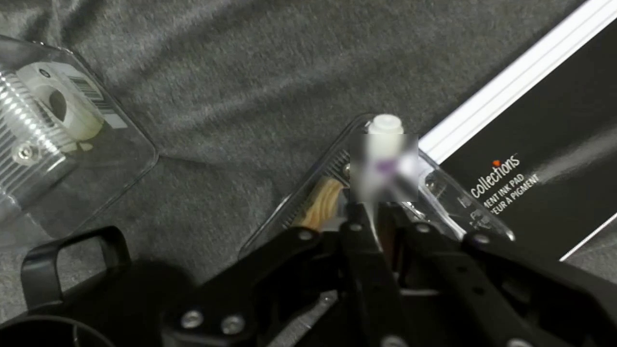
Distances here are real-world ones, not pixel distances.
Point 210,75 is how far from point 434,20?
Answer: 6.2 inches.
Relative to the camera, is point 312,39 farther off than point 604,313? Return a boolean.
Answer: True
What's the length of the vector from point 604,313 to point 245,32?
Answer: 9.2 inches.
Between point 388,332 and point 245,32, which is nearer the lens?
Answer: Point 388,332.
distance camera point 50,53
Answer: 8.5 inches.
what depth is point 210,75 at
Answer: 9.6 inches.
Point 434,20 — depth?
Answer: 9.6 inches.
